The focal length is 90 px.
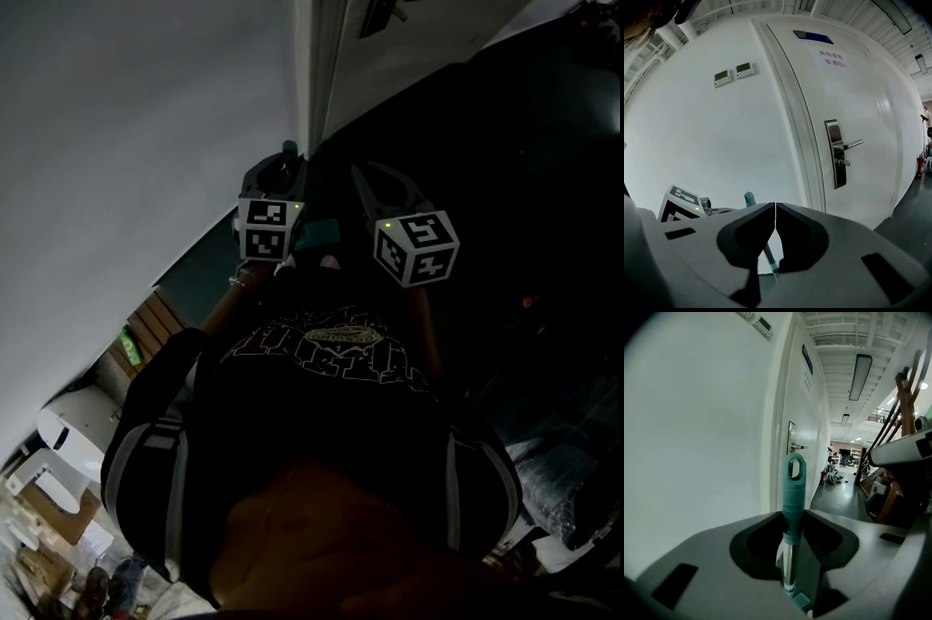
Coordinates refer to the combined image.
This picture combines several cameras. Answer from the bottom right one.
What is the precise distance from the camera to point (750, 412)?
0.237 m

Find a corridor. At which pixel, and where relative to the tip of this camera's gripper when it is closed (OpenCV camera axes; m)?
[840,486], offset (1.802, 0.570, 2.133)

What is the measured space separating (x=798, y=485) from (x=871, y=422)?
17.267 feet

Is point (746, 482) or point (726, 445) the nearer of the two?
point (726, 445)

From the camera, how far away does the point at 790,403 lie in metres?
0.397

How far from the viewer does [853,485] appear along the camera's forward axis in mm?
2229

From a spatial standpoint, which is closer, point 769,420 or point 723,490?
point 723,490

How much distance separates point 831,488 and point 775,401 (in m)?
2.502

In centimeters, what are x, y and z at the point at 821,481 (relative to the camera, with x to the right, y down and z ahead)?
(124.9, 45.1, 240.3)

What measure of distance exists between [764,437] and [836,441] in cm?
649.0

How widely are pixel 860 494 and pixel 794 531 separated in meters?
2.773

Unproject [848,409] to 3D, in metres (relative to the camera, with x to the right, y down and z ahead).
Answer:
(2.247, -1.922, 2.144)

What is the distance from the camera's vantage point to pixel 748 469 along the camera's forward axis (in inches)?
10.85

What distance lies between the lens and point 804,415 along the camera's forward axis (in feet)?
1.866

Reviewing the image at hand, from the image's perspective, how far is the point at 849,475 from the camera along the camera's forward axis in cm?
304.0

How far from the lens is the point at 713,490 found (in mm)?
189

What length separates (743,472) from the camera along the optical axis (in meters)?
0.262

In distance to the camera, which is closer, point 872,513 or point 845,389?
point 872,513

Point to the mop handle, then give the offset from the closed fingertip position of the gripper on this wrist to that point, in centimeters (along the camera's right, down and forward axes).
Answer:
(794, 493), offset (-1.1, -2.7, -2.0)
